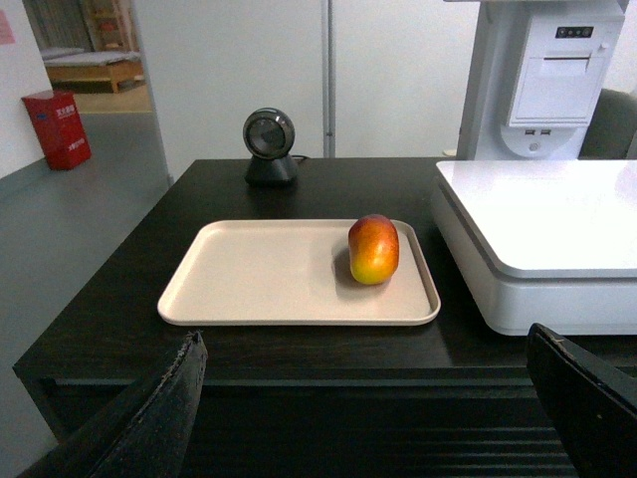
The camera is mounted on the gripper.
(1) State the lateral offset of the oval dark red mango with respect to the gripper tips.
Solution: 1.7 inches to the right
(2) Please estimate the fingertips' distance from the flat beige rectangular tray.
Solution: 15.2 inches
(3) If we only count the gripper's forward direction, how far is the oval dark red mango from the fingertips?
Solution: 12.1 inches
